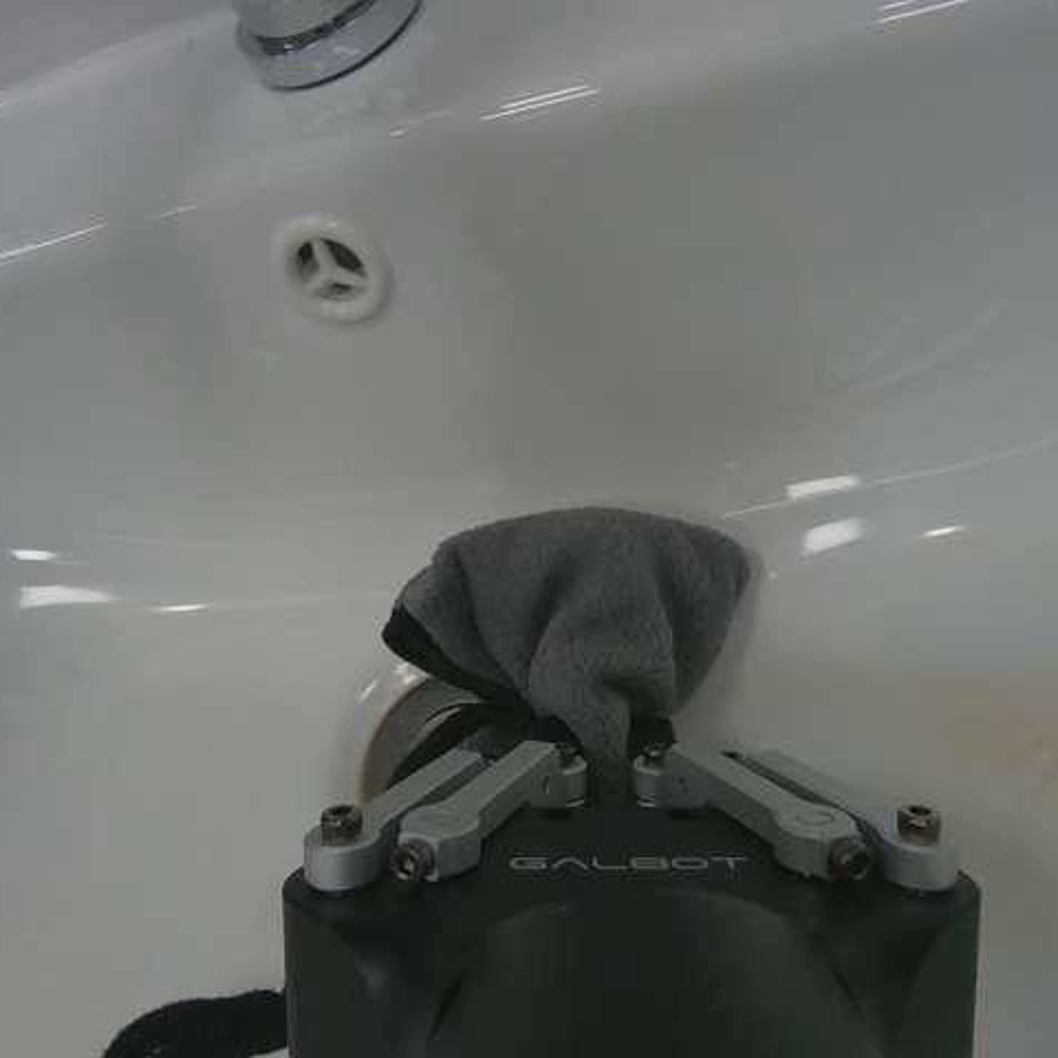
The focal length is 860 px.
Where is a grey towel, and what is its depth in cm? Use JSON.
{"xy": [583, 618], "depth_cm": 18.3}
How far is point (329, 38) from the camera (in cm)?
21.3
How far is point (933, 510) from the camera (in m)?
0.20
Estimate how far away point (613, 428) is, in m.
0.23
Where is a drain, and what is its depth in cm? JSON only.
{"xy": [333, 270], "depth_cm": 21.6}
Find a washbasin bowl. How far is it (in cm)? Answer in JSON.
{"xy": [887, 292], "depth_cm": 19.0}
